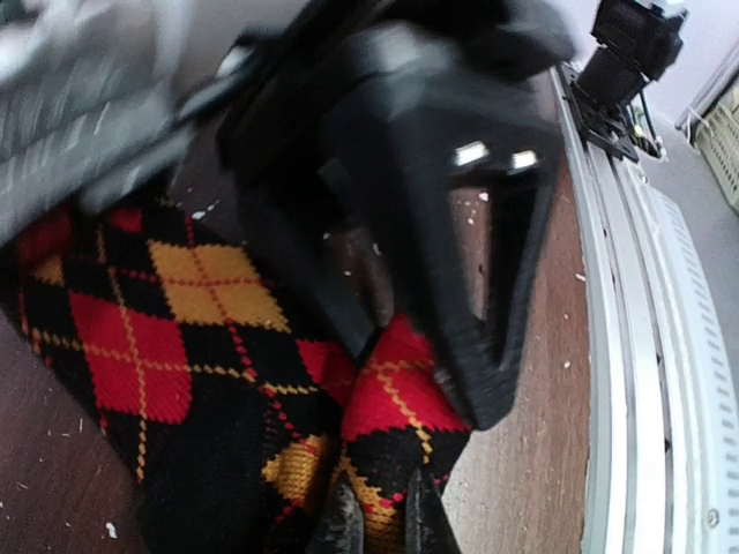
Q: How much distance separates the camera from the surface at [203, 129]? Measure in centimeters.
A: 17.6 cm
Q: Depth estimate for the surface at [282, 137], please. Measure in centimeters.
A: 7.9 cm
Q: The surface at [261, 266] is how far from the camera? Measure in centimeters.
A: 12.7 cm
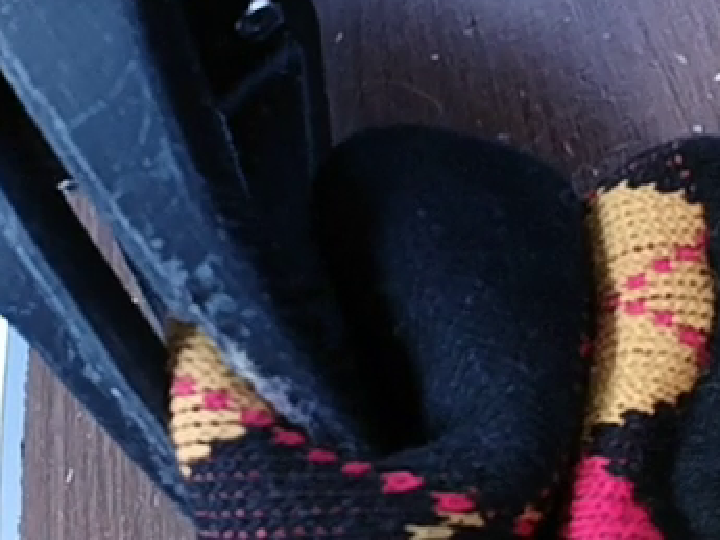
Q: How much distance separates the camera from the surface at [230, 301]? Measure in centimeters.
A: 6.8 cm
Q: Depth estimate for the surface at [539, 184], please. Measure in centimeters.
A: 8.6 cm
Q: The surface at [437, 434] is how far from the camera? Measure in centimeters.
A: 6.9 cm
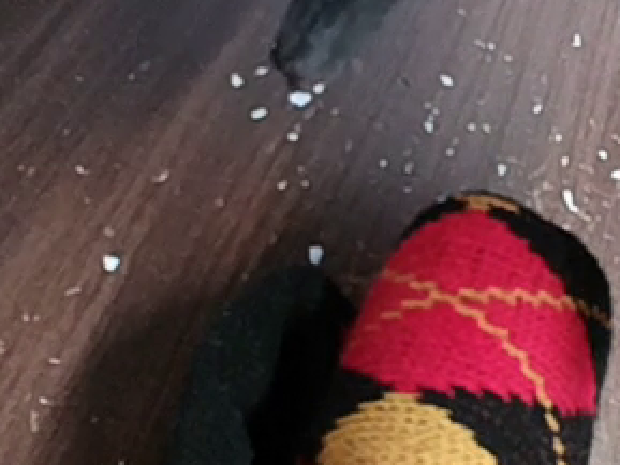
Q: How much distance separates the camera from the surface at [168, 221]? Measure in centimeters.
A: 14.0 cm
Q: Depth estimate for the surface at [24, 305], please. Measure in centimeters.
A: 12.3 cm
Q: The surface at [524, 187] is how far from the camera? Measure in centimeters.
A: 17.6 cm
